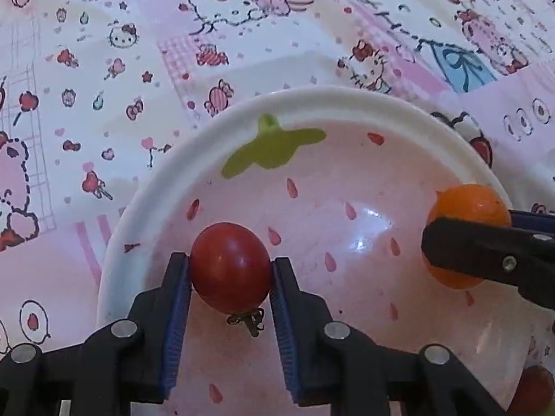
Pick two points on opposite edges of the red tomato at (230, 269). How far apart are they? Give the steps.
Physical span ≈ 3.1 cm
Edges: (221, 313), (240, 225)
Apparent span = √((240 − 221)² + (313 − 225)²) = 90 px
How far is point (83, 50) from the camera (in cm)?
16.6
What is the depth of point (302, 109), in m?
0.15
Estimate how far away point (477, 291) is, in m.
0.13
